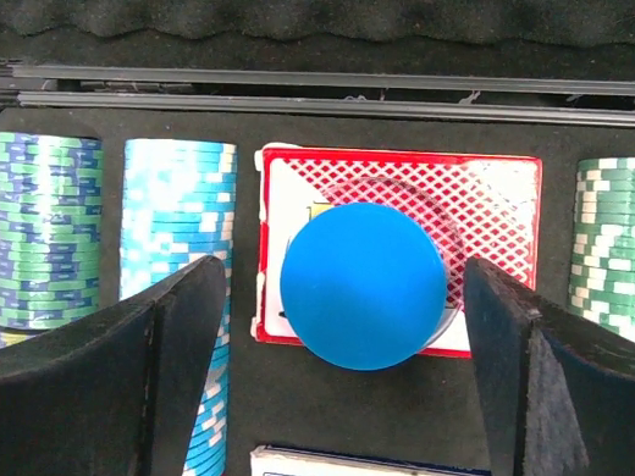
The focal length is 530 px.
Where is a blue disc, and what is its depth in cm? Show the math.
Position in the image: (362, 267)
Endpoints: (363, 203), (363, 370)
Apparent size = 370 - 203 = 167 px
Real size: about 5.0 cm
Distance from the camera = focal length * real size / apparent size = 530 * 5.0 / 167 = 15.9 cm
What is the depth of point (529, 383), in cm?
9.1
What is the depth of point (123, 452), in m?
0.089
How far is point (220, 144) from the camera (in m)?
0.177
